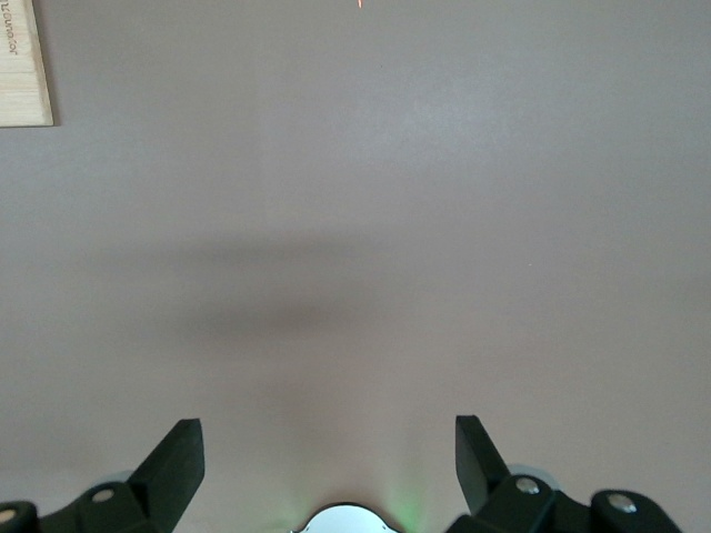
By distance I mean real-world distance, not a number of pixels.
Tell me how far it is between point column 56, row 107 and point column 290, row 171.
approx. 32.1 centimetres

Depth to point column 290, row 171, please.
approx. 58.1 centimetres

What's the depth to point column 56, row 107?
approx. 56.6 centimetres

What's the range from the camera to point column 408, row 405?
approx. 65.6 centimetres

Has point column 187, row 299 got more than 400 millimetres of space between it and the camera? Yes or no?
yes

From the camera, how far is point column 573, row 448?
approx. 66.8 centimetres

